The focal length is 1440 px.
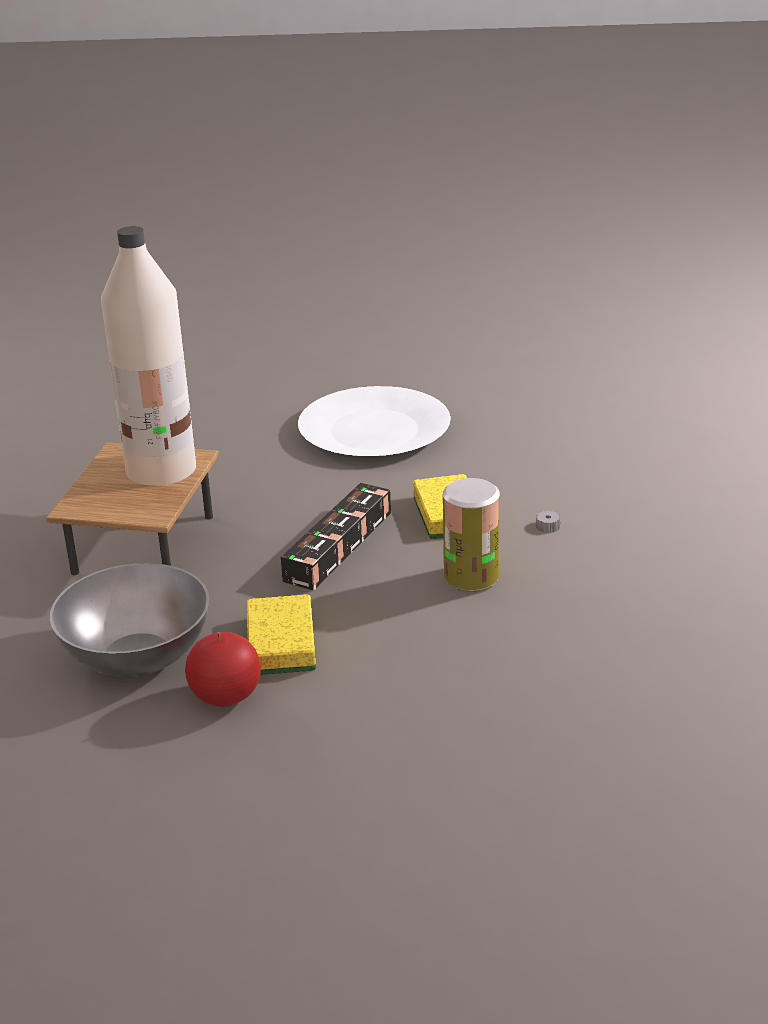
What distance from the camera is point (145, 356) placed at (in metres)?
1.685

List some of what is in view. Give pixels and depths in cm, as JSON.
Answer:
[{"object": "can", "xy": [471, 534], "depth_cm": 166.4}, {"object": "bottle", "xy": [147, 366], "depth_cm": 169.1}]

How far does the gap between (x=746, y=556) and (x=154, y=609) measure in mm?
714

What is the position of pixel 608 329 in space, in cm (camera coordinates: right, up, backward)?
(36.6, 29.7, -234.9)

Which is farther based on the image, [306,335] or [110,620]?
[306,335]

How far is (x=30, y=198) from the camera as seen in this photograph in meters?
3.031

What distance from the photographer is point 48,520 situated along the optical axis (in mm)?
1718

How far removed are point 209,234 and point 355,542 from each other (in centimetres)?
120.1

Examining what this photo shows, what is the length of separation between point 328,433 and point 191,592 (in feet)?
1.583

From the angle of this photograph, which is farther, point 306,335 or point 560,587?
point 306,335

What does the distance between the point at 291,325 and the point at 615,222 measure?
749 mm

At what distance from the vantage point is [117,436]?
82.07 inches

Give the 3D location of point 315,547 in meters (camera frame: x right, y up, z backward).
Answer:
(-0.082, -0.043, -1.737)

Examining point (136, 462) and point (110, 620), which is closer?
point (110, 620)

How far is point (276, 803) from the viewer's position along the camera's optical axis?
1.406 meters

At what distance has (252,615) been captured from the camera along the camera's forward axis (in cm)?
163.5

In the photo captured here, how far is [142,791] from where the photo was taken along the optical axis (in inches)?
56.20

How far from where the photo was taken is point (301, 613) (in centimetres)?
163.5
